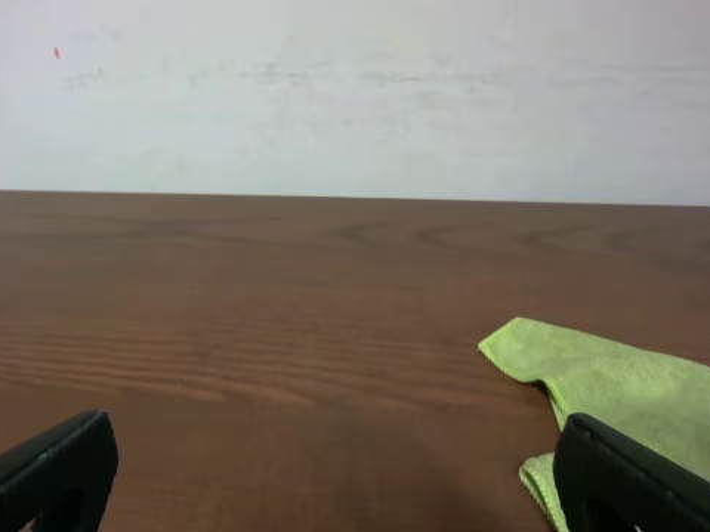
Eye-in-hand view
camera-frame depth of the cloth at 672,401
Its depth is about 31.4 cm.
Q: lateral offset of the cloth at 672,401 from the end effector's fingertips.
Something like 22.5 cm to the right.
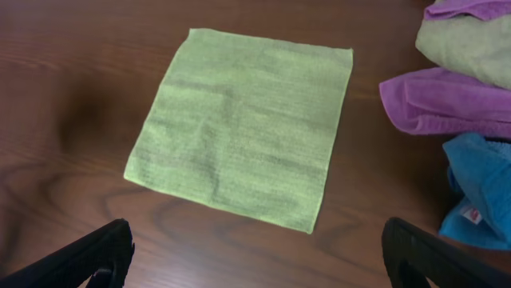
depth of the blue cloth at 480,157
Its depth is about 27.7 cm.
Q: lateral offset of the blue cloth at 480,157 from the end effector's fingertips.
Something like 24.4 cm to the right.
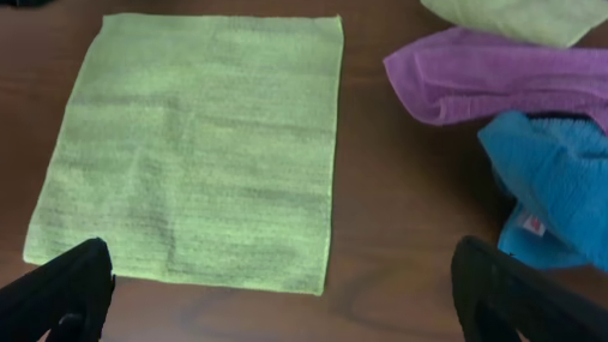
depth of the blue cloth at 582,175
Its depth is about 29.8 cm.
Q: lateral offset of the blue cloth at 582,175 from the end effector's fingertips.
Something like 23.6 cm to the right.
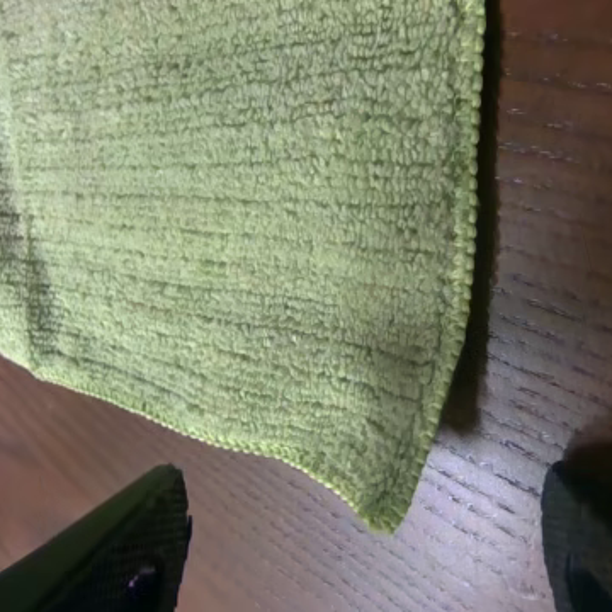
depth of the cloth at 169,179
Its depth is about 13.1 cm.
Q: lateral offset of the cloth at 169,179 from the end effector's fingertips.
Something like 4.5 cm to the left.
